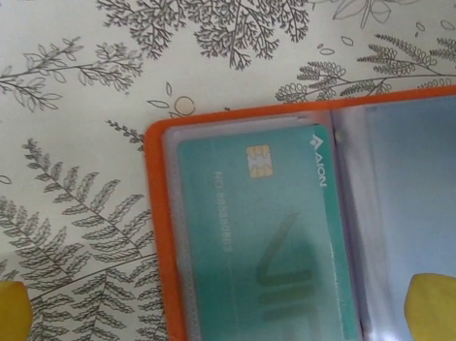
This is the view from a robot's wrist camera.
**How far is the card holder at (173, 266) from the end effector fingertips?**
Around 4.0 centimeters, I'd say.

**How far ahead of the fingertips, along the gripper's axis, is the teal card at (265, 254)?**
About 3.3 centimeters.

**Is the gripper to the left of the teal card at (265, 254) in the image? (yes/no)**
yes

